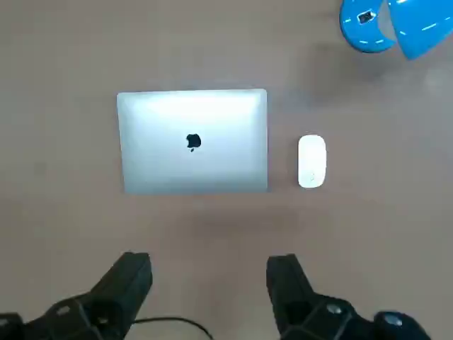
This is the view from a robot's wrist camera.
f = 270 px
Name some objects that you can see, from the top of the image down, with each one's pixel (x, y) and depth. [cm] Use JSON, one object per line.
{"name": "blue plastic object", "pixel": [359, 21], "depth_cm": 52.9}
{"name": "blue plastic object", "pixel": [419, 25], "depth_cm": 27.9}
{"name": "silver laptop", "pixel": [192, 142], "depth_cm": 57.0}
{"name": "white computer mouse", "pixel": [312, 153], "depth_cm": 57.2}

